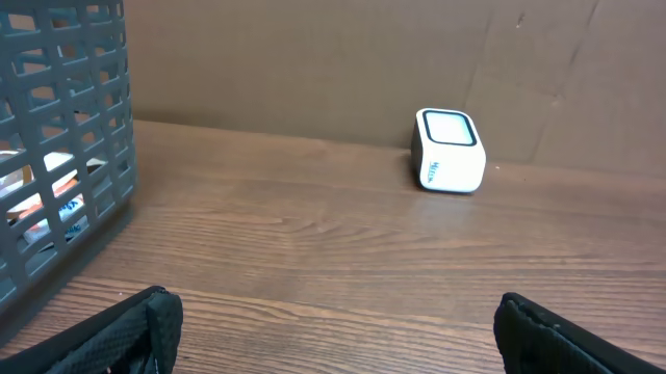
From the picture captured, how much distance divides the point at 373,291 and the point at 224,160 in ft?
1.060

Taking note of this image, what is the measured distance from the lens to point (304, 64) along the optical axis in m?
0.581

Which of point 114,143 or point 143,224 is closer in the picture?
point 114,143

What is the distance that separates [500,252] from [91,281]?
1.371 ft

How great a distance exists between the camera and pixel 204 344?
0.850 feet

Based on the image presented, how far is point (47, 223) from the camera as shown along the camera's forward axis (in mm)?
255

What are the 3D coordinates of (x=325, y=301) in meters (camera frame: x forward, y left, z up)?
(0.305, 0.009, -0.102)

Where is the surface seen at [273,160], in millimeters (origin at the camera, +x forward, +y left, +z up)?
(538, 98, 44)

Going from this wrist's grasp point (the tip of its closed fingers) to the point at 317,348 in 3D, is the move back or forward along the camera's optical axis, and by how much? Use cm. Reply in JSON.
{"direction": "forward", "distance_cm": 16.9}

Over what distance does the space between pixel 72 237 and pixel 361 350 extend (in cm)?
25.6

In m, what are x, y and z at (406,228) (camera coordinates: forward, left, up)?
(0.413, -0.087, -0.048)

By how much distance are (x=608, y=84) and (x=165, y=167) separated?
701mm

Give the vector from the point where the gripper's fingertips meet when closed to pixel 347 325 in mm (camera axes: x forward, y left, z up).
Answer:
(190, -11, -82)

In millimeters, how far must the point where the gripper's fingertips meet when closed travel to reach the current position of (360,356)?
194

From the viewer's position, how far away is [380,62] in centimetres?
56.3

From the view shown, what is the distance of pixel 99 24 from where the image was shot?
263 millimetres

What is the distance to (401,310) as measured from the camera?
0.997 feet

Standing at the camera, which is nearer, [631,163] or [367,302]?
[367,302]

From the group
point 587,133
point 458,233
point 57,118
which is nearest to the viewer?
point 57,118

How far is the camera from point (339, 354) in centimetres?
26.2

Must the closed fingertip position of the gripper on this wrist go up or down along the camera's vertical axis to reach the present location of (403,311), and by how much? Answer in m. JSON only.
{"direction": "down", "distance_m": 0.077}

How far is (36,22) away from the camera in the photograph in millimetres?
210

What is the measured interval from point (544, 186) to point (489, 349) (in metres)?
0.363

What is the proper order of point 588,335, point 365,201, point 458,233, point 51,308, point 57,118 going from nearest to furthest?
point 588,335
point 57,118
point 51,308
point 458,233
point 365,201

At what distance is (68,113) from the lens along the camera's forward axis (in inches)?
9.57

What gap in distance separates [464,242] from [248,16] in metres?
0.483

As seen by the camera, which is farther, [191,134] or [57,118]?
[191,134]
